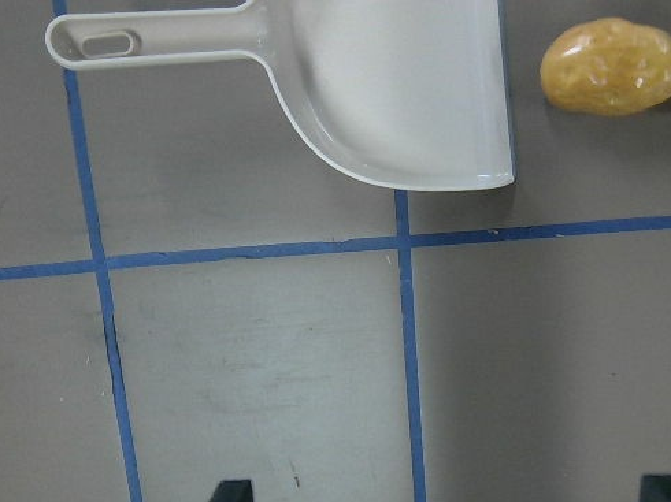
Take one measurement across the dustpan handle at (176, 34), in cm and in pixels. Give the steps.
Actual size: about 12.9 cm
Edges: (47, 44), (265, 28)
Size in pixels = sqrt((265 - 47)^2 + (44 - 28)^2) = 219 px
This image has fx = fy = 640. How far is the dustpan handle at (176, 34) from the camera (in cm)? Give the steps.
Depth = focal length * actual size / size in pixels = 640 * 12.9 / 219 = 37.7 cm
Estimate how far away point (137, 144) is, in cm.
48.3
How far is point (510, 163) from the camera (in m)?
0.475
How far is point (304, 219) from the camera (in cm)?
49.3
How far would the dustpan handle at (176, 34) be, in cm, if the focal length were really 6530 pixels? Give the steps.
Depth = focal length * actual size / size in pixels = 6530 * 12.9 / 219 = 384.6 cm
